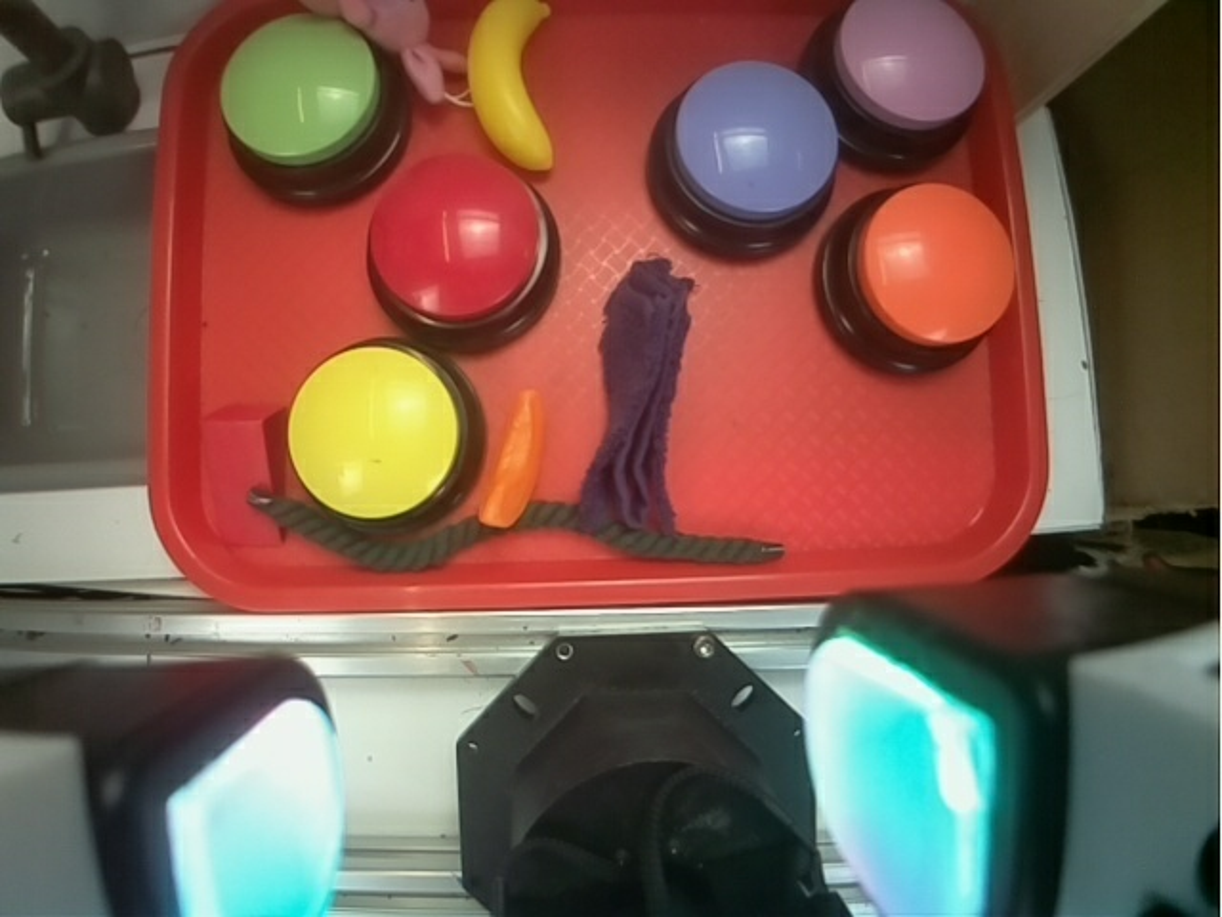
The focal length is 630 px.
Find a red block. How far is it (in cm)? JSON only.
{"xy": [245, 451], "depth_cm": 27.3}
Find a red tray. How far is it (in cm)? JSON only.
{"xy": [841, 440], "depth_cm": 28.7}
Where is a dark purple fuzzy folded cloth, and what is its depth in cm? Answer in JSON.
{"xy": [638, 400], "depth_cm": 24.0}
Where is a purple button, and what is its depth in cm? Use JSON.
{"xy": [749, 138], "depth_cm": 26.1}
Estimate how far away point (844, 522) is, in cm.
28.4
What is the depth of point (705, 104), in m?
0.26
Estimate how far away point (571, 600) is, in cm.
27.6
